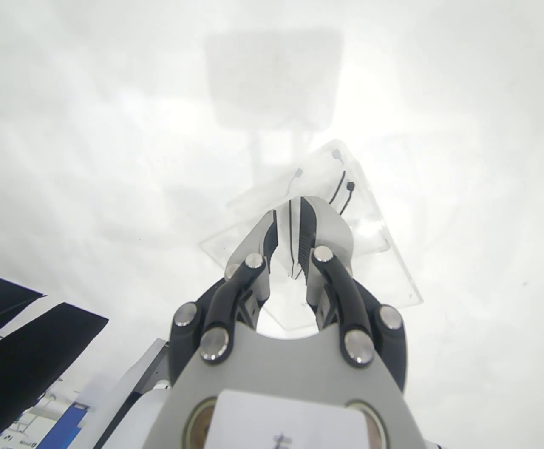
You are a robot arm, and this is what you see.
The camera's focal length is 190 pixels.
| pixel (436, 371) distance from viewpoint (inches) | 8.5 |
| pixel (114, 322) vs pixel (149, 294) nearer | pixel (149, 294) |
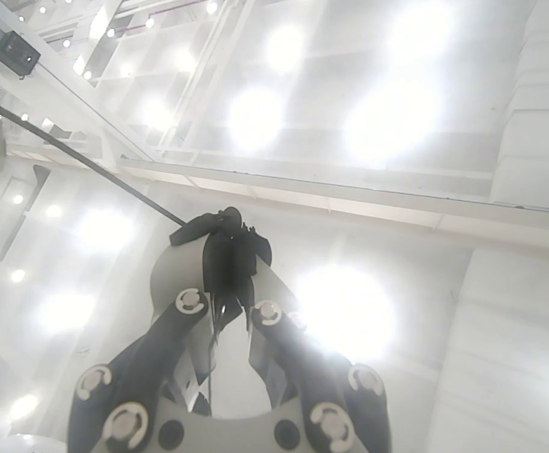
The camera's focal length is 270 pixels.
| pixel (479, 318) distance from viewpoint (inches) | 78.0 |
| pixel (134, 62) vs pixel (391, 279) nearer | pixel (391, 279) |
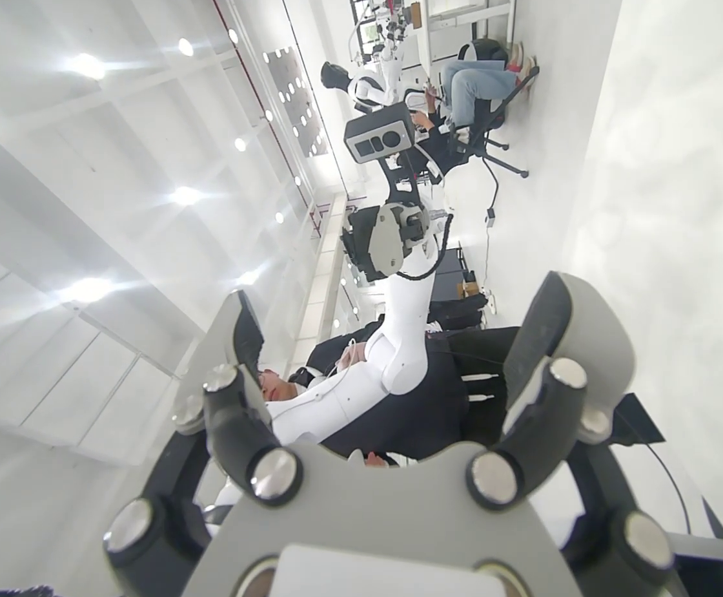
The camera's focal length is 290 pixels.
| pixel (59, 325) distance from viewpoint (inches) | 125.4 |
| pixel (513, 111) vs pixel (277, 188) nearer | pixel (513, 111) |
